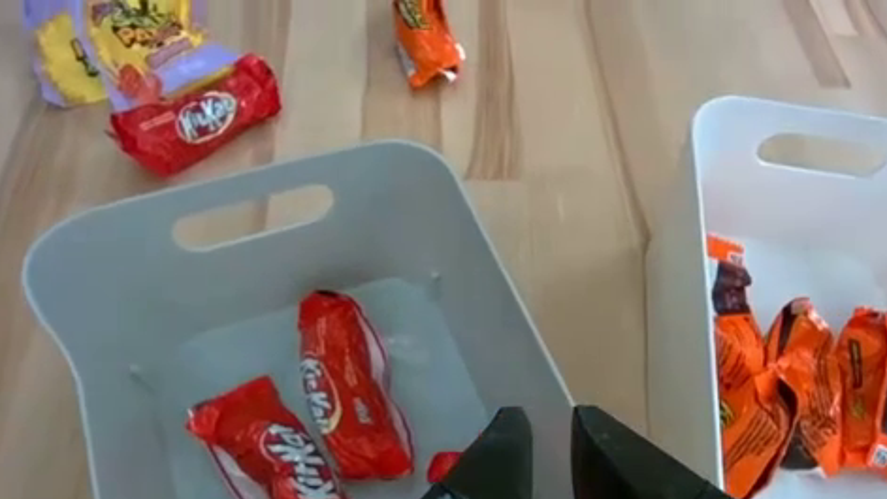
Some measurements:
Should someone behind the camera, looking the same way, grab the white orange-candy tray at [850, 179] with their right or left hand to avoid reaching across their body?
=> Right.
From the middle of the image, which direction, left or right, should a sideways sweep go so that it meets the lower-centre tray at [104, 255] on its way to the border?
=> Left.
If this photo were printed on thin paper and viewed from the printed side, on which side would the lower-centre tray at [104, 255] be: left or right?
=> Left.
